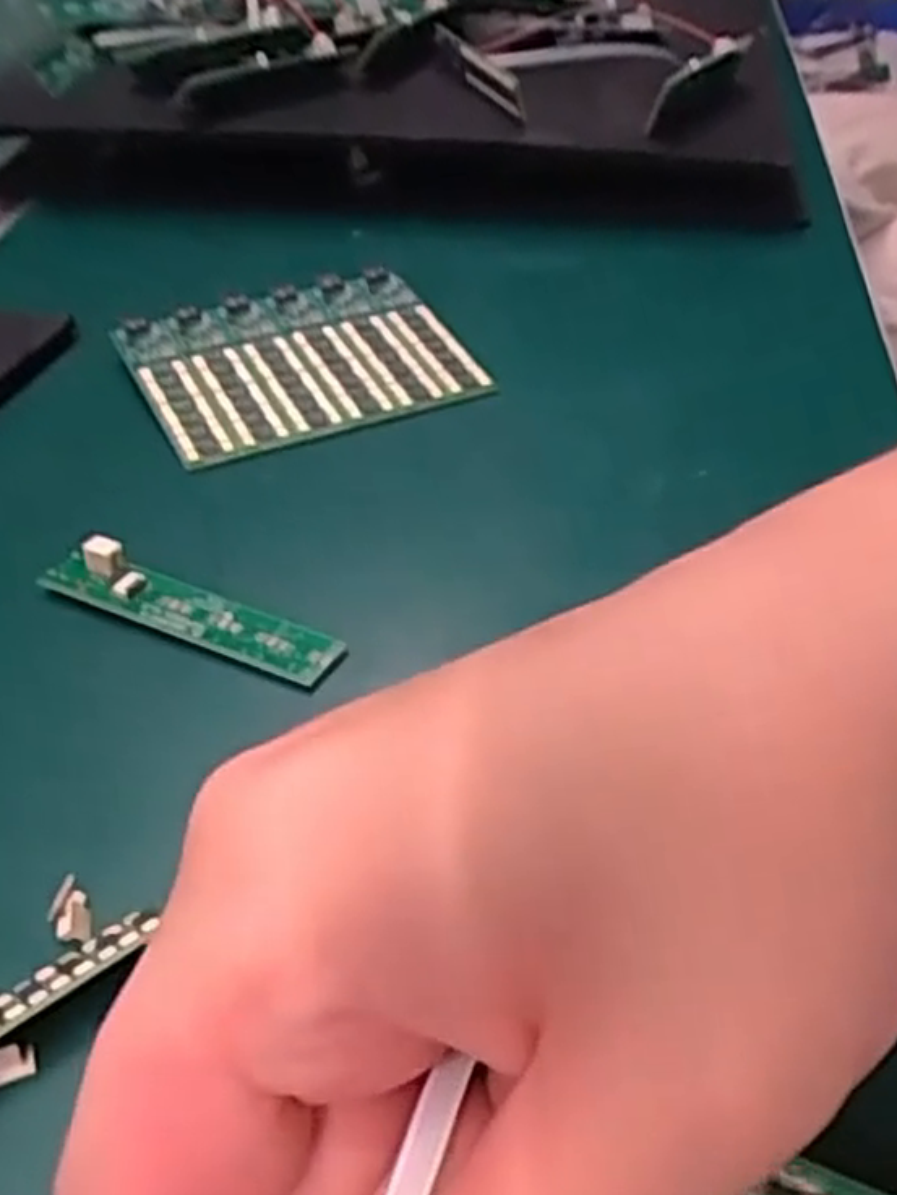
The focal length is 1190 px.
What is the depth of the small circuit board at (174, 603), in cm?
29.6
